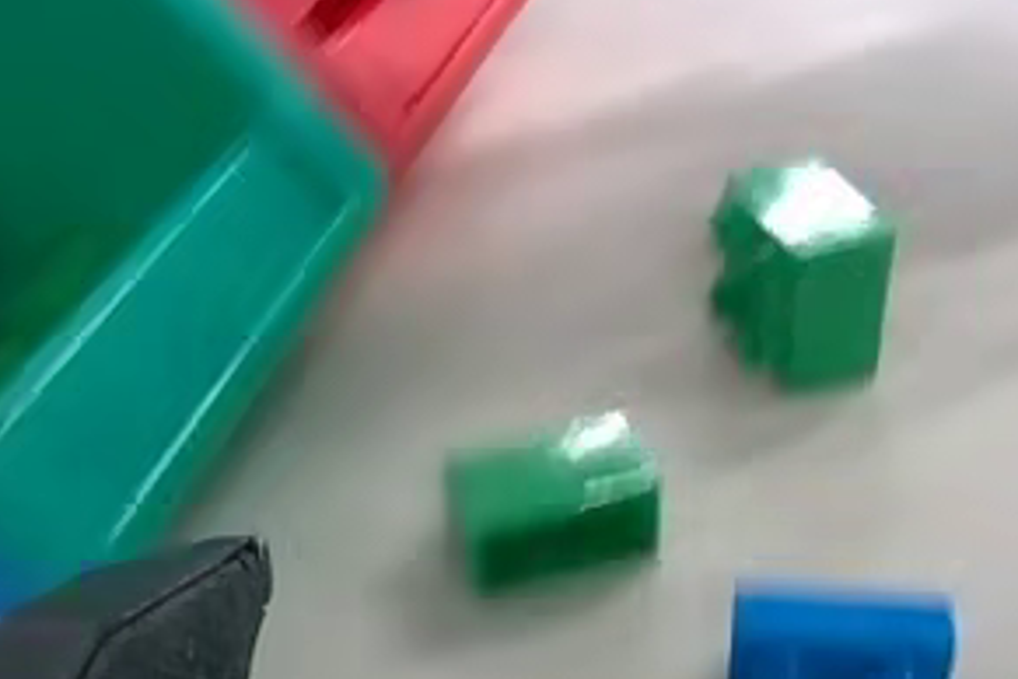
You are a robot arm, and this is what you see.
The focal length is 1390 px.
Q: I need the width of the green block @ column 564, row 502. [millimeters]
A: 23
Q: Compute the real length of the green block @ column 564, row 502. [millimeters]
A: 34
